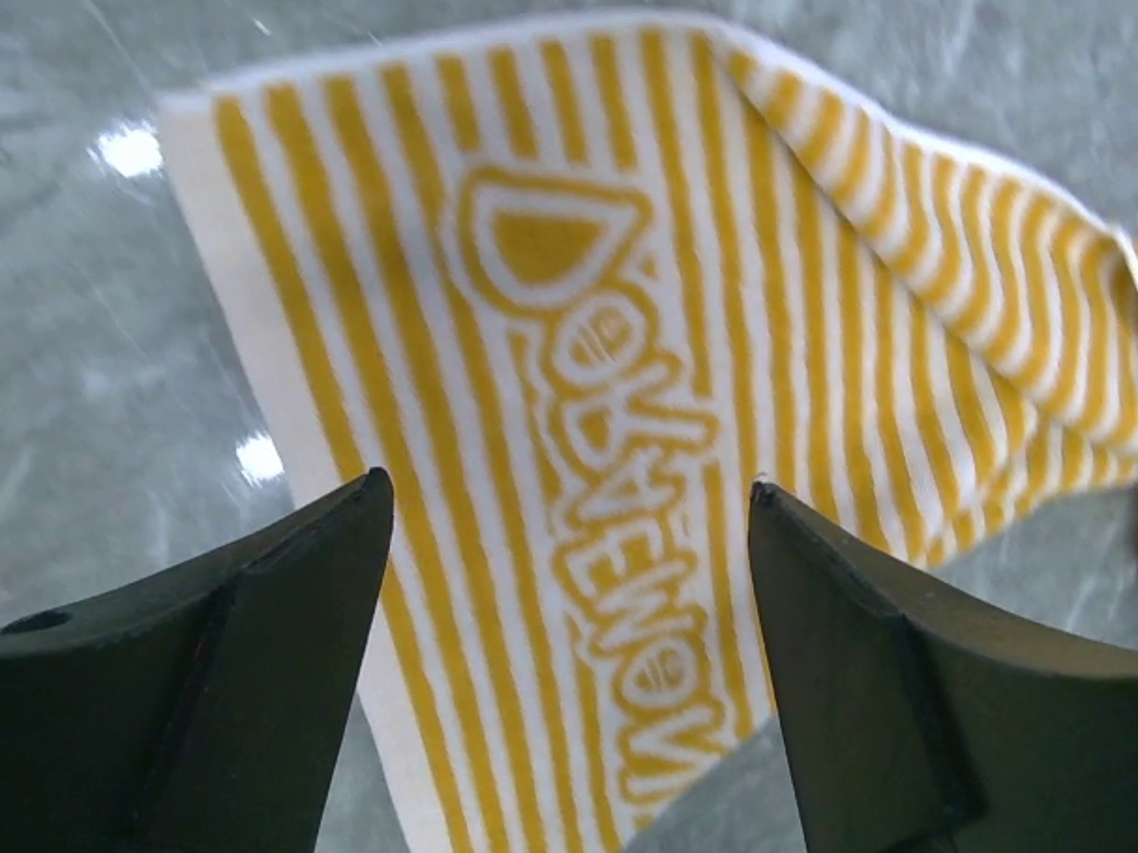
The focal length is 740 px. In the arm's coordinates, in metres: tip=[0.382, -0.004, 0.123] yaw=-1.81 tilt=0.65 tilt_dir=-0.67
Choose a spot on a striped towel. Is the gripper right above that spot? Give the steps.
Striped towel: pixel (593, 270)
Where the gripper would land: (486, 370)
Gap right in the picture ≈ 0.037 m
Gap up in the picture ≈ 0.032 m
Picture right, in the arm's axes = (cos(yaw), sin(yaw)) = (cos(-1.81), sin(-1.81)) = (-0.237, -0.972)
Picture up, in the arm's axes = (-sin(yaw), cos(yaw)) = (0.972, -0.237)
Move = gap right · picture right + gap up · picture up = 0.037 · (-0.237, -0.972) + 0.032 · (0.972, -0.237) = (0.022, -0.044) m
Target = tip + move = (0.382, -0.004) + (0.022, -0.044) = (0.404, -0.048) m
Distance to move = √(0.022² + (-0.044)²) = 0.049 m
Lined up (within 0.02 m)? 0.049 ≥ 0.02, so no
